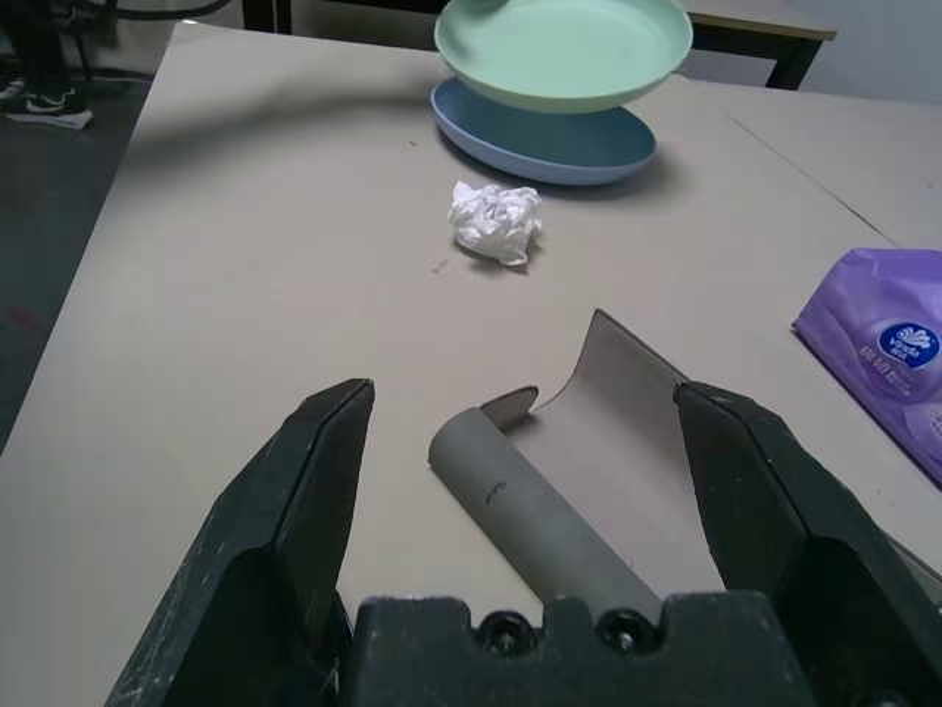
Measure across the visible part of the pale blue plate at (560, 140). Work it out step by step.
Actual size ≈ 16.9 cm
Edge pixels: (436, 118), (649, 157)
Size in pixels = √((649 - 436)² + (157 - 118)²) = 217 px
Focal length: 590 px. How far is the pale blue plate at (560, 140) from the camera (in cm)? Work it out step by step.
Depth = focal length · actual size / size in pixels = 590 · 16.9 / 217 = 45.9 cm
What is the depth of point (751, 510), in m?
0.091
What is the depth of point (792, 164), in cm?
57.0
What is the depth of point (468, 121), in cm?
47.9
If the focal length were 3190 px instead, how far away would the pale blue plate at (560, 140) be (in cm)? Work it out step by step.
Depth = focal length · actual size / size in pixels = 3190 · 16.9 / 217 = 248.4 cm
